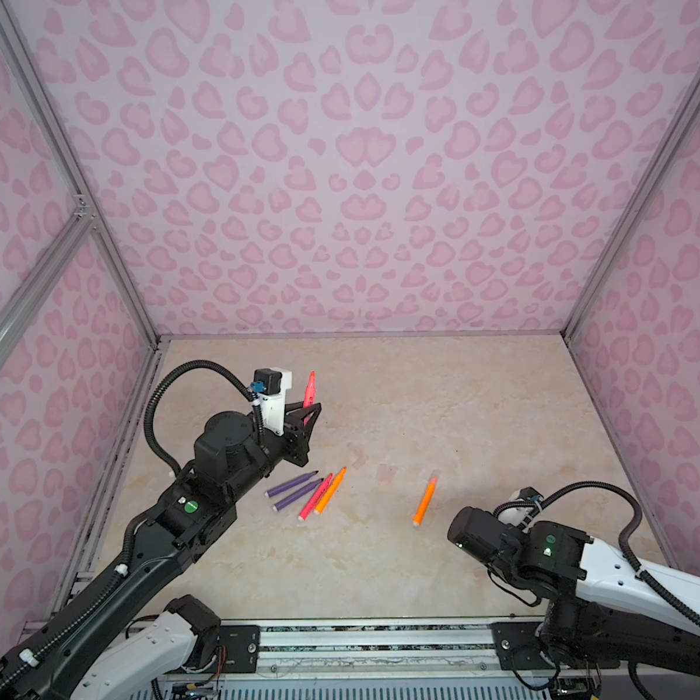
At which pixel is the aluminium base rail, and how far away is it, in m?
(452, 637), 0.759 m
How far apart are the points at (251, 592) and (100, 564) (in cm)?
30.5
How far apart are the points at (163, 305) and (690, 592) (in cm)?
119.5
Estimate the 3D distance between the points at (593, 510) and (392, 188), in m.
0.80
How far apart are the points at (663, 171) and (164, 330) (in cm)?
124.7
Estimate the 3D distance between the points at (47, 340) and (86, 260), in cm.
22.2
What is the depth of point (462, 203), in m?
0.98
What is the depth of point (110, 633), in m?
0.45
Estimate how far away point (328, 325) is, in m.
1.25
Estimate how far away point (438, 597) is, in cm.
80.9
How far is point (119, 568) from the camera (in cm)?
45.5
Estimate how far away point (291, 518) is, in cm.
90.2
